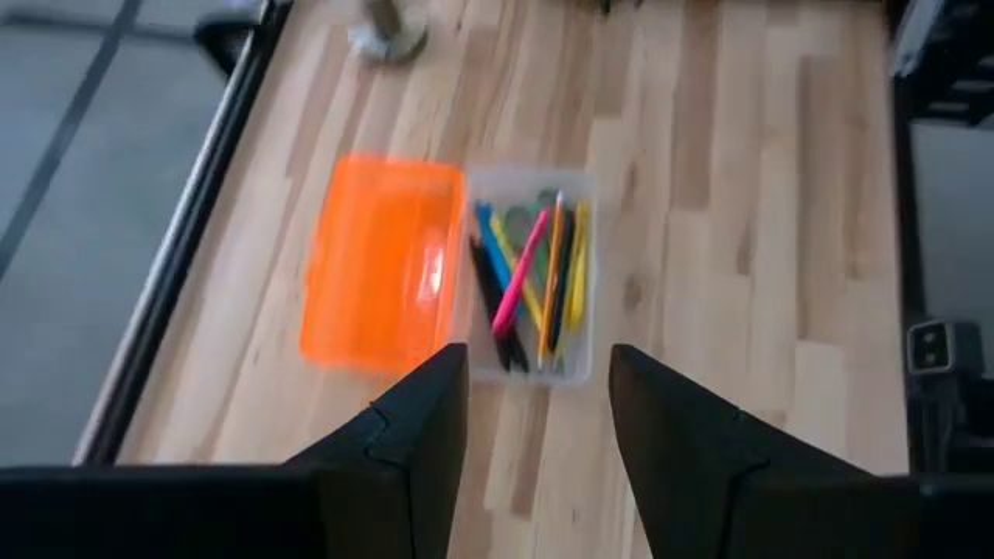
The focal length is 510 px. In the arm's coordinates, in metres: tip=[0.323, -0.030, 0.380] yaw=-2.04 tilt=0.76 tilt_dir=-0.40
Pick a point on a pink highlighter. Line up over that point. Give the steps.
Pink highlighter: at (508, 303)
Spot straight below the gripper: (541, 472)
Gap right in the picture ≈ -0.028 m
Gap up in the picture ≈ 0.156 m
Picture right, in the arm's axes = (cos(yaw), sin(yaw)) = (cos(-2.04), sin(-2.04)) = (-0.452, -0.892)
Picture up, in the arm's axes = (-sin(yaw), cos(yaw)) = (0.892, -0.452)
Move = gap right × picture right + gap up × picture up = -0.028 × (-0.452, -0.892) + 0.156 × (0.892, -0.452) = (0.152, -0.046) m
New position = tip + move = (0.323, -0.030) + (0.152, -0.046) = (0.475, -0.076) m
Distance to move = √(0.152² + (-0.046)²) = 0.159 m
Lined up before the move (within 0.02 m)? 0.159 ≥ 0.02, so no
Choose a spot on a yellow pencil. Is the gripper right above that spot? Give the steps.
Yellow pencil: at (556, 216)
Spot straight below the gripper: (541, 472)
Gap right in the picture ≈ 0.023 m
Gap up in the picture ≈ 0.251 m
Picture right, in the arm's axes = (cos(yaw), sin(yaw)) = (cos(-2.04), sin(-2.04)) = (-0.452, -0.892)
Picture up, in the arm's axes = (-sin(yaw), cos(yaw)) = (0.892, -0.452)
Move = gap right × picture right + gap up × picture up = 0.023 × (-0.452, -0.892) + 0.251 × (0.892, -0.452) = (0.213, -0.134) m
New position = tip + move = (0.323, -0.030) + (0.213, -0.134) = (0.536, -0.164) m
Distance to move = √(0.213² + (-0.134)²) = 0.252 m
Lined up (within 0.02 m)? 0.252 ≥ 0.02, so no
